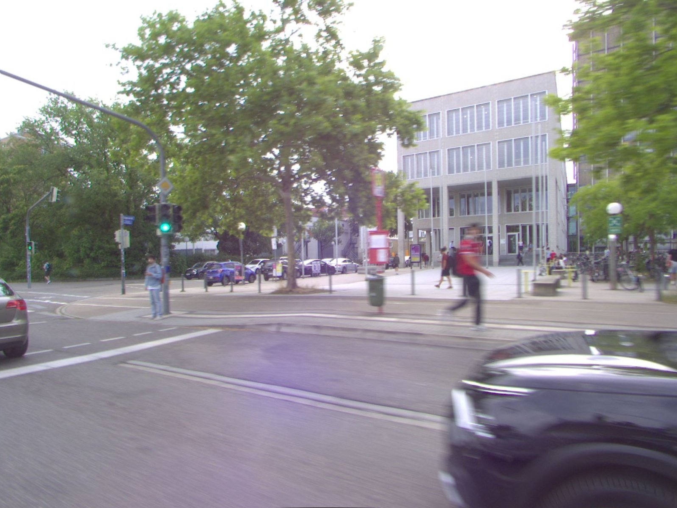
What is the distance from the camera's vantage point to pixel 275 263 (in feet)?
95.6

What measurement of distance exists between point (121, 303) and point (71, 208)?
2182 centimetres

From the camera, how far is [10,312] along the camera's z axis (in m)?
6.22

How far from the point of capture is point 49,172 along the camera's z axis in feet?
102

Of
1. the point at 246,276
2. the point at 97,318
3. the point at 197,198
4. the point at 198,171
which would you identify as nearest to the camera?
the point at 97,318

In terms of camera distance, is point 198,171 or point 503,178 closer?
point 198,171

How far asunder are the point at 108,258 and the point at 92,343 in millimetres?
31333

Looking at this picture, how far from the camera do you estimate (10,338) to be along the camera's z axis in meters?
6.17

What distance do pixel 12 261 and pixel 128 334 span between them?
1311 inches

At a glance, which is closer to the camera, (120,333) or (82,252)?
(120,333)

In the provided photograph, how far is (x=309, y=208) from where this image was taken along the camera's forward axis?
738 inches

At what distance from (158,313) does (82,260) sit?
3142 centimetres

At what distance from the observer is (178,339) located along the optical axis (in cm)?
835

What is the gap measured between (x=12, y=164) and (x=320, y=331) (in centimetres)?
3885

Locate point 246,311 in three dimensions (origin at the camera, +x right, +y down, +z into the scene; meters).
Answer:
(-2.60, 1.57, 11.67)

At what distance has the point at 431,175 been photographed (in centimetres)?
4383

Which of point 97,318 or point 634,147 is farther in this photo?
point 97,318

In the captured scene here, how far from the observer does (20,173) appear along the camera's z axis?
3777cm

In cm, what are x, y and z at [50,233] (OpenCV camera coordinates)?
(-2767, -190, 3918)

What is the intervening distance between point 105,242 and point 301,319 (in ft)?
112

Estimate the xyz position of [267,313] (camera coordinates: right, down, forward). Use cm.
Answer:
(-190, 152, 1094)

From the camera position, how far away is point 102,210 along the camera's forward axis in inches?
1401

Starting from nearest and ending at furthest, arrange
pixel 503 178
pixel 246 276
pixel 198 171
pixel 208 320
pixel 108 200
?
pixel 208 320, pixel 198 171, pixel 246 276, pixel 108 200, pixel 503 178
